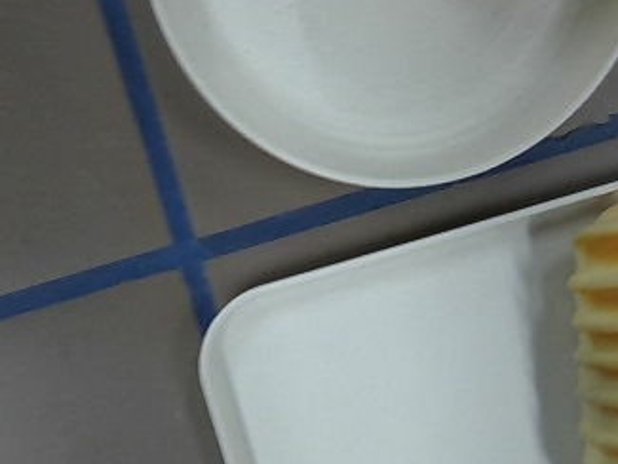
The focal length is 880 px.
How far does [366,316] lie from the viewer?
38.3 cm

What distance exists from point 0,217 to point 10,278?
2.6 centimetres

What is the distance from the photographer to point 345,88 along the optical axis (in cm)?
37.1

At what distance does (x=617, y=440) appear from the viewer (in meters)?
0.364

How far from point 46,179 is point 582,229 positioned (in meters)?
0.229

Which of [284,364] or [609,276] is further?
[284,364]

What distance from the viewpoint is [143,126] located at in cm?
36.8

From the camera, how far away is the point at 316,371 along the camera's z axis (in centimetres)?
38.3

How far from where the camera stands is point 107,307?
37.4 centimetres

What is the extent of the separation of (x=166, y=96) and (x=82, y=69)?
35mm

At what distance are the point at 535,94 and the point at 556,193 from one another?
0.046 m

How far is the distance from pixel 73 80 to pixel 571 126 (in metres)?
0.209

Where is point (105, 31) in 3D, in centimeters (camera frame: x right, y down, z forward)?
(-8.2, -8.0, 36.4)

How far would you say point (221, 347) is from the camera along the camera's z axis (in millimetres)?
376

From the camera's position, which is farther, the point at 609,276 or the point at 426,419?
the point at 426,419

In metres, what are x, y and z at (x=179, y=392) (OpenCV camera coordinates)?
(-0.056, 0.070, 0.381)

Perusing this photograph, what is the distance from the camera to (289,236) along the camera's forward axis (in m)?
0.378

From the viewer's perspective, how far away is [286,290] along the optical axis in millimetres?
378

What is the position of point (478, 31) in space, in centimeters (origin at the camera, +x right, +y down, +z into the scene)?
(6.9, -8.2, 37.3)

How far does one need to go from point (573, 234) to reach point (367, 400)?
0.115 metres
